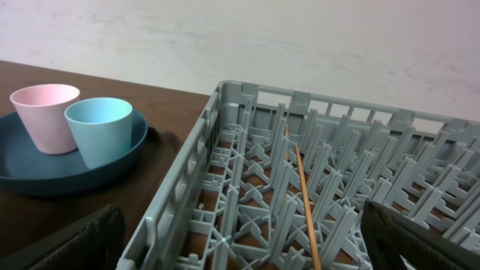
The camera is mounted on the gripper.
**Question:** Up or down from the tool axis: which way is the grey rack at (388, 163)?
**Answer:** Down.

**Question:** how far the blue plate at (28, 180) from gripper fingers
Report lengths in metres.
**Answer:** 0.260 meters.

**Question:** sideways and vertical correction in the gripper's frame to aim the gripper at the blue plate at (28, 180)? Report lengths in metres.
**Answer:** Left by 0.213 meters, then down by 0.073 meters.

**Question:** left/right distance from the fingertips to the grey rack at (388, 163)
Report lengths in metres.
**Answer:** Right by 0.266 meters.

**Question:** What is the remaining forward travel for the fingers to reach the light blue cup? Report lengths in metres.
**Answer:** 0.187 meters.

